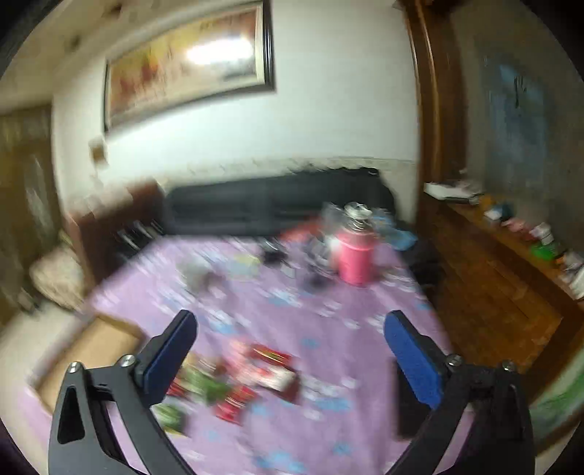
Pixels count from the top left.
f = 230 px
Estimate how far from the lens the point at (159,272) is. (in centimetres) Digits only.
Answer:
60.8
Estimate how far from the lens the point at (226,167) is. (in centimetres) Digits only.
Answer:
174.2
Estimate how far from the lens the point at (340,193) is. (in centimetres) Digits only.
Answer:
153.6
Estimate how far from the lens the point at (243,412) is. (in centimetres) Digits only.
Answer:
25.9
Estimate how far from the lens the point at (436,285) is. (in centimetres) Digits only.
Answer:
110.2
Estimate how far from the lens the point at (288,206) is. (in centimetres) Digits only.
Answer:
156.8
